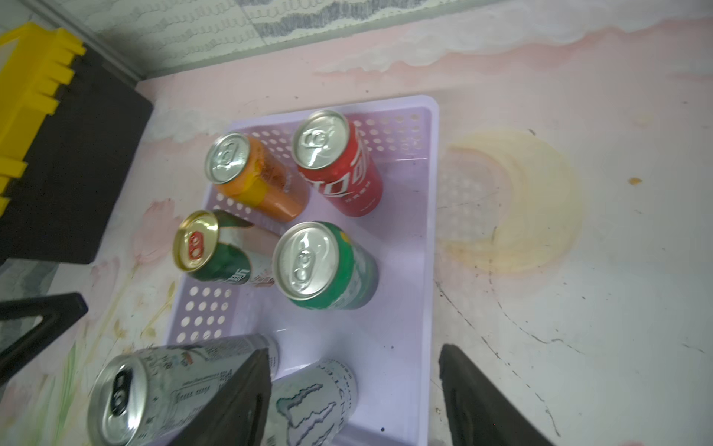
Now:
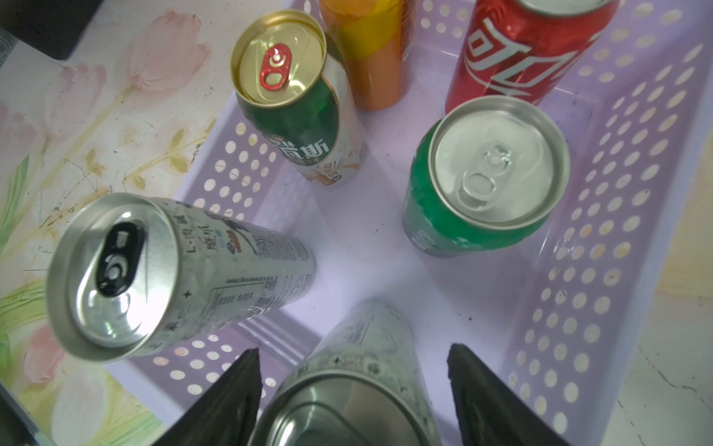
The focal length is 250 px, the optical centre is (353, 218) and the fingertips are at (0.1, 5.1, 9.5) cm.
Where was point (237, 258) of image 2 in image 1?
[189, 368]
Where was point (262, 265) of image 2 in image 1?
[214, 366]
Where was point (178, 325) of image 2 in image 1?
[154, 419]
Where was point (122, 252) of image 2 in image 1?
[122, 388]
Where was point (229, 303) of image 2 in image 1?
[189, 397]
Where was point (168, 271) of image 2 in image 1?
[143, 390]
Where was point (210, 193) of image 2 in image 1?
[187, 326]
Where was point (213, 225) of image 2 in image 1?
[171, 353]
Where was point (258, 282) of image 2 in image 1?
[212, 378]
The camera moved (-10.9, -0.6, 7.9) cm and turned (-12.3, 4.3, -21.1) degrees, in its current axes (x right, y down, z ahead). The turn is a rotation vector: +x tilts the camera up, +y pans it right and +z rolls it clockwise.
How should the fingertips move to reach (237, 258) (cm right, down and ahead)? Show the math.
In image 1: (189, 368)
Lens distortion: small
Corrected for the turn = (189, 368) rotated by (12.3, -4.3, 21.1) degrees = (141, 242)
Shift in x = 141 - 237 = -96 px
Pixels from centre = 141 - 353 = -212 px
Depth = (focal length * move right - pixels from centre * move ahead) / shift = (250 * (-10.9) - (-212) * 7.9) / (-96) = (-2725 - (-1674.8)) / (-96) = -1050.2 / (-96) = 10.9 cm
Right of the camera = (x - centre x) * depth / focal length = (237 - 353) * 10.9 / 250 = -5.1 cm
Down from the camera = (y - centre y) * depth / focal length = (258 - 218) * 10.9 / 250 = 1.7 cm
Offset = (right, down, depth) - fingertips = (-5.1, 1.7, 10.9) - (0.1, 5.1, 9.5) = (-5.2, -3.4, 1.4) cm
Between the fingers? no
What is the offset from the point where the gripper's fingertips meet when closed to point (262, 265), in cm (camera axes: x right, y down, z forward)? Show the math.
In image 1: (214, 366)
Lens distortion: small
Corrected for the turn = (214, 366) rotated by (12.3, -4.3, 21.1) degrees = (166, 248)
Shift in x = 166 - 262 = -96 px
Pixels from centre = 166 - 353 = -187 px
Depth = (focal length * move right - pixels from centre * move ahead) / shift = (250 * (-10.9) - (-187) * 7.9) / (-96) = (-2725 - (-1477.3)) / (-96) = -1247.7 / (-96) = 13.0 cm
Right of the camera = (x - centre x) * depth / focal length = (262 - 353) * 13.0 / 250 = -4.7 cm
Down from the camera = (y - centre y) * depth / focal length = (265 - 218) * 13.0 / 250 = 2.4 cm
Offset = (right, down, depth) - fingertips = (-4.7, 2.4, 13.0) - (0.1, 5.1, 9.5) = (-4.8, -2.7, 3.5) cm
Between the fingers? no
